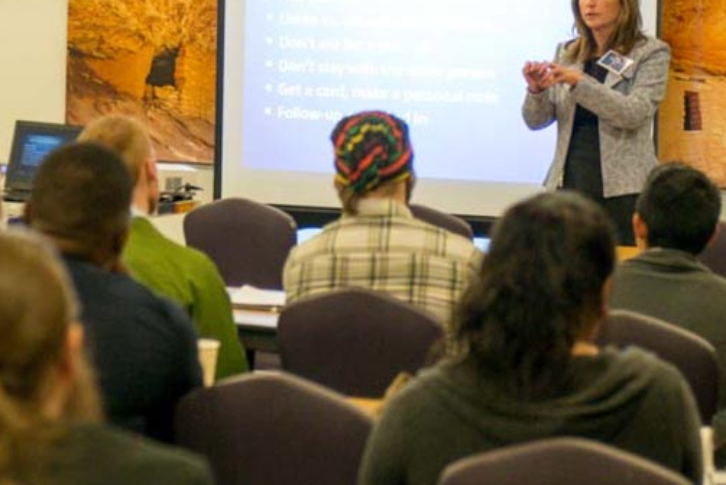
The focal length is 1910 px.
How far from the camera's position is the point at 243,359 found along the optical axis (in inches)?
181

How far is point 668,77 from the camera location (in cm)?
921

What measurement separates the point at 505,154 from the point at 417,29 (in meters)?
0.74

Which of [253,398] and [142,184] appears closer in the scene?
[253,398]

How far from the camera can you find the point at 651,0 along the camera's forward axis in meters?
8.80

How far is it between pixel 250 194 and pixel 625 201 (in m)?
2.40

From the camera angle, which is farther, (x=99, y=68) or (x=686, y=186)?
(x=99, y=68)

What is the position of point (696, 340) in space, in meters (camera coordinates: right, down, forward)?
(0.72, 0.21, 4.09)

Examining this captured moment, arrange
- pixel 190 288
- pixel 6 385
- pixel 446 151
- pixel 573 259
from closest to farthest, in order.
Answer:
pixel 6 385 < pixel 573 259 < pixel 190 288 < pixel 446 151

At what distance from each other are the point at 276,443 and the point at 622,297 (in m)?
1.49

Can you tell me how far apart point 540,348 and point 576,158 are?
487cm

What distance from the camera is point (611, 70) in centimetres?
751

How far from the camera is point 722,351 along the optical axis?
14.3 ft

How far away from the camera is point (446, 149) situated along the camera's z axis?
29.8ft

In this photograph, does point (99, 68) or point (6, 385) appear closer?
point (6, 385)

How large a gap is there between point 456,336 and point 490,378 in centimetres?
8

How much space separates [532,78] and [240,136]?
2.41 metres

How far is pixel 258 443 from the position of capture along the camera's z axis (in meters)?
3.28

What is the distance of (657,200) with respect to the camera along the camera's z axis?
4.54 meters

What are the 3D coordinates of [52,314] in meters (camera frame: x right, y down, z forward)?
(-0.30, 0.07, 1.81)

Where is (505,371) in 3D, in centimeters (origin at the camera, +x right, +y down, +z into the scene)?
(22, 19, 288)

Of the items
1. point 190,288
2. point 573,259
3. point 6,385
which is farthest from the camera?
point 190,288

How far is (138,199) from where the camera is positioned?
470 centimetres
